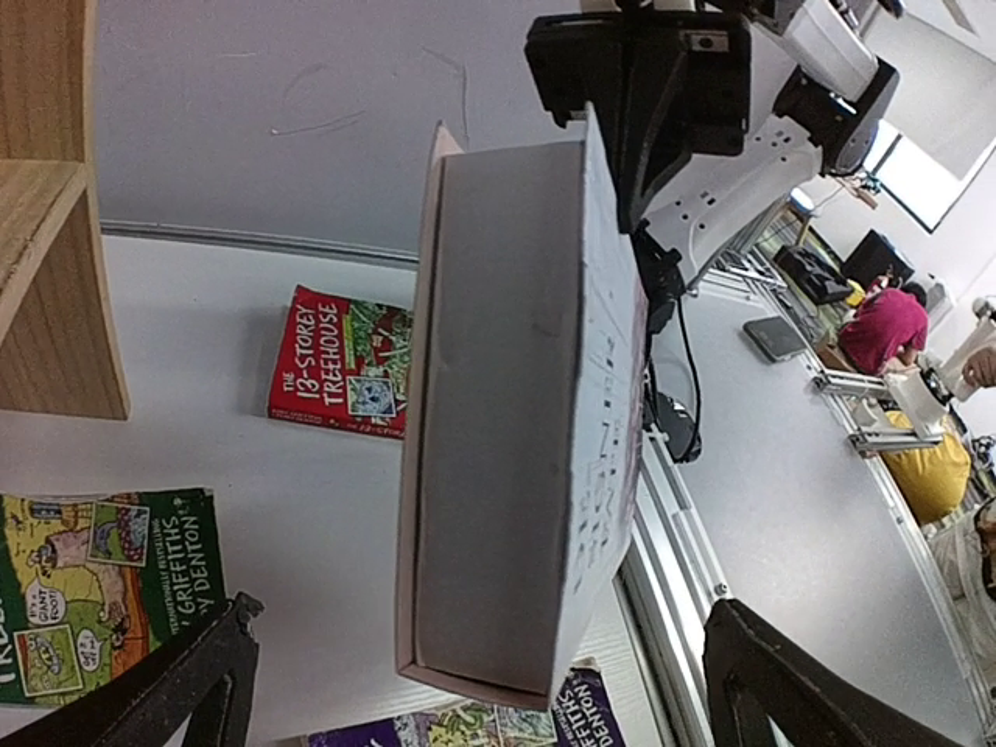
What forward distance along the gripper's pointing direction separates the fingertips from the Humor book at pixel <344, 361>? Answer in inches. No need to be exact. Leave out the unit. 13
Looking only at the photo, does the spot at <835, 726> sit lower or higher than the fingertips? lower
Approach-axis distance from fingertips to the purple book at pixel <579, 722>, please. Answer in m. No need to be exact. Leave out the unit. 0.10
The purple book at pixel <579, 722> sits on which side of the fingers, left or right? right
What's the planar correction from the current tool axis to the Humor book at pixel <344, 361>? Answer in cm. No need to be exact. 12 to the left, 9 down
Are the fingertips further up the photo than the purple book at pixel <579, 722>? yes
